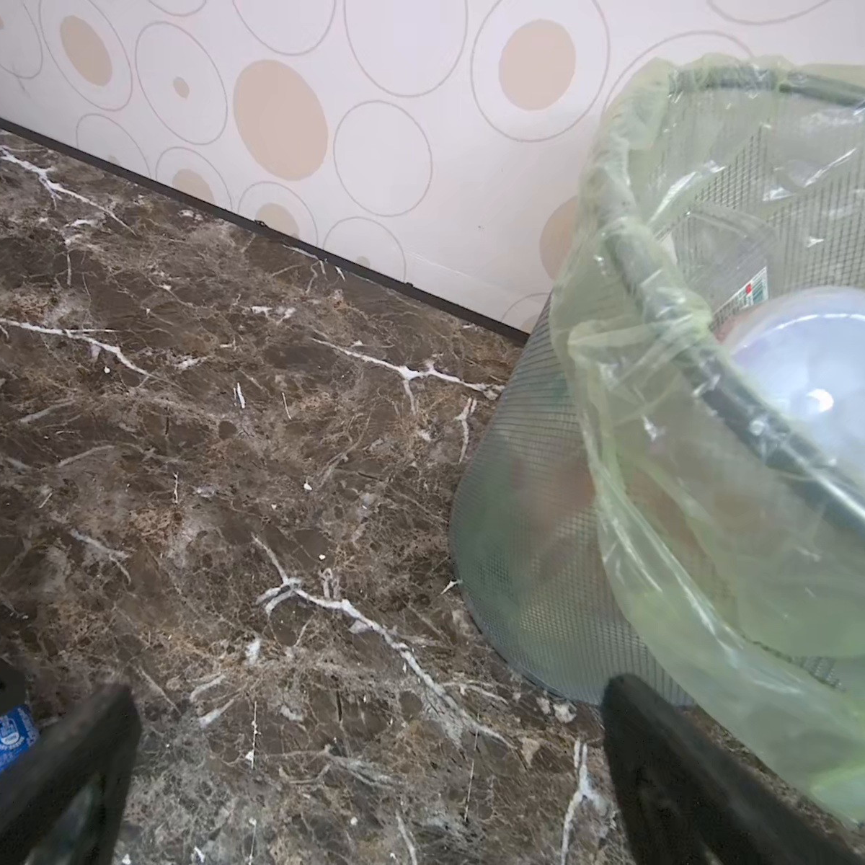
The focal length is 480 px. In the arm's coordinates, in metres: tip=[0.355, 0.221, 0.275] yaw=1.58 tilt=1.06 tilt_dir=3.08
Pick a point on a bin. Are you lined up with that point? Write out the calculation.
Bin: pixel (517, 570)
Where the gripper would land if it went straight down: (317, 752)
Offset right in the image: about 0.111 m
Offset up in the image: about 0.082 m
Image right, in the arm's axes = (cos(yaw), sin(yaw)) = (cos(1.58), sin(1.58)) = (-0.009, 1.000)
Image up, in the arm's axes = (-sin(yaw), cos(yaw)) = (-1.000, -0.009)
Move = offset right * image right + offset up * image up = 0.111 * (-0.009, 1.000) + 0.082 * (-1.000, -0.009) = (-0.083, 0.110) m
Goal = tip + move = (0.355, 0.221) + (-0.083, 0.110) = (0.272, 0.331) m
Length of the move = sqrt((-0.083)^2 + 0.110^2) = 0.138 m
Lined up (within 0.02 m)? 0.138 >= 0.02, so no
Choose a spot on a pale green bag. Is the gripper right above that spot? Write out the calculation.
Pale green bag: pixel (801, 599)
Where the gripper would land if it went straight down: (317, 752)
Offset right in the image: about 0.109 m
Offset up in the image: about 0.021 m
Image right, in the arm's axes = (cos(yaw), sin(yaw)) = (cos(1.58), sin(1.58)) = (-0.009, 1.000)
Image up, in the arm's axes = (-sin(yaw), cos(yaw)) = (-1.000, -0.009)
Move = offset right * image right + offset up * image up = 0.109 * (-0.009, 1.000) + 0.021 * (-1.000, -0.009) = (-0.022, 0.109) m
Goal = tip + move = (0.355, 0.221) + (-0.022, 0.109) = (0.333, 0.330) m
Length of the move = sqrt((-0.022)^2 + 0.109^2) = 0.111 m
Lined up (within 0.02 m)? 0.111 >= 0.02, so no
